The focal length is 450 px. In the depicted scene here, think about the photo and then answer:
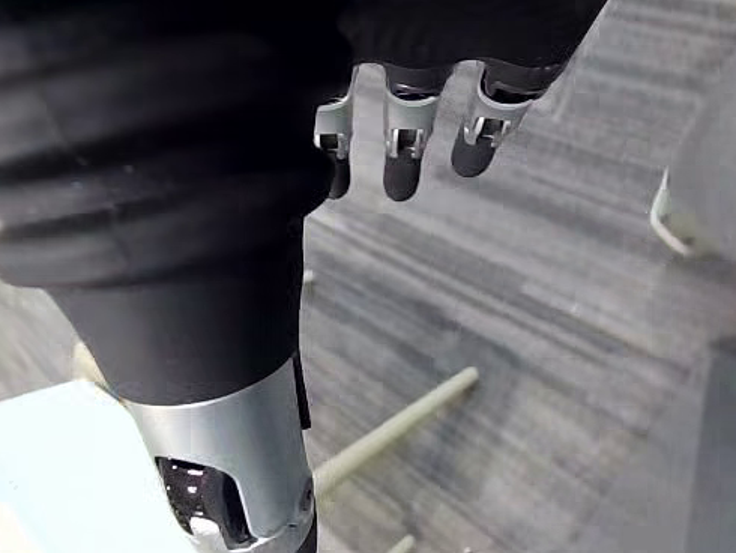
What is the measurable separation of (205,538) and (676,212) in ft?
1.906

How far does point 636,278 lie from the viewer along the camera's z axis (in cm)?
55.7

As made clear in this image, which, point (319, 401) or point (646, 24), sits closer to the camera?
point (646, 24)

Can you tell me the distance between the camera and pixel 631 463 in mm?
598

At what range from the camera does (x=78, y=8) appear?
0.040 m

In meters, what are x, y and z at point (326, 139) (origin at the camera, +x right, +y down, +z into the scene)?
(-0.015, -0.049, 0.164)

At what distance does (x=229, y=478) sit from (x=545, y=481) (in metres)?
0.713

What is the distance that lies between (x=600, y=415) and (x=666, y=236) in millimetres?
234

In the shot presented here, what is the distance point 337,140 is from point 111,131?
112 millimetres

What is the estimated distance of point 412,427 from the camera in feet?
1.964

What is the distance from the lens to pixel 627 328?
0.573m

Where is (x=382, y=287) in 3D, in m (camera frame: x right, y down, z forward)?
(0.022, 0.018, 0.750)

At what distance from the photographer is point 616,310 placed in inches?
22.64

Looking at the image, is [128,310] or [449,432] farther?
[449,432]

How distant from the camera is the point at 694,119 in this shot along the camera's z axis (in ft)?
1.625

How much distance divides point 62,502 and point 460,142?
0.433 m

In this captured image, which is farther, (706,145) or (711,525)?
(706,145)

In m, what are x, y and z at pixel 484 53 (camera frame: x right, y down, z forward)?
(0.024, -0.046, 0.101)

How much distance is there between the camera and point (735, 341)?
1.699ft

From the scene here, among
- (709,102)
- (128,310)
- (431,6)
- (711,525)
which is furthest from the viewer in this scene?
(709,102)

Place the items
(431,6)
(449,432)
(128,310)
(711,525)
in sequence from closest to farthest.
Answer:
(128,310) → (431,6) → (711,525) → (449,432)

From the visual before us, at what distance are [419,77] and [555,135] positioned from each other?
0.511 meters

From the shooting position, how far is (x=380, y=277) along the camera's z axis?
0.747 meters
